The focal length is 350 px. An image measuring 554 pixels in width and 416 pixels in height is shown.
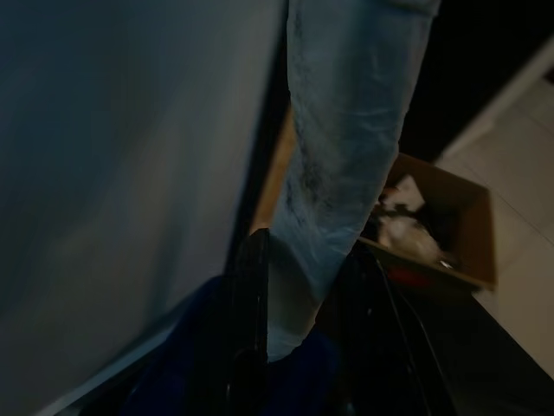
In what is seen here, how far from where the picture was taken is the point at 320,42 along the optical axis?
2.40 inches

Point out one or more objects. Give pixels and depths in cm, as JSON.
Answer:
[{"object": "handle", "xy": [347, 155], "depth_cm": 6.8}]

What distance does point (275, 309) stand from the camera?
0.102 metres

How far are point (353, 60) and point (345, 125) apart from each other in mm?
11

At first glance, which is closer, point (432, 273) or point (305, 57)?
point (305, 57)

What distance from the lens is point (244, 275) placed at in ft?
0.258

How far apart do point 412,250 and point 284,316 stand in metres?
0.939

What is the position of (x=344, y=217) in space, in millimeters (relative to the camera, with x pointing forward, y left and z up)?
(77, -14, -2)

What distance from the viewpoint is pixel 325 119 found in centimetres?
6.6

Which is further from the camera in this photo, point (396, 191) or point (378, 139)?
point (396, 191)

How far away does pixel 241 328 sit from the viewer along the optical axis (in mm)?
68

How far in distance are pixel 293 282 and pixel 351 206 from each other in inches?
1.16

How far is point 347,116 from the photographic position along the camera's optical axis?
64 mm

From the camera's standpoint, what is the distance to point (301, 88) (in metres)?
0.067

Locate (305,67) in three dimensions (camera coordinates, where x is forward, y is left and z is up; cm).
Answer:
(6.5, -0.5, 2.6)

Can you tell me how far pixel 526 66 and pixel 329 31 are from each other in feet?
3.667

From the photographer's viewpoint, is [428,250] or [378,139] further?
[428,250]

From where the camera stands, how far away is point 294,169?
7.8 cm
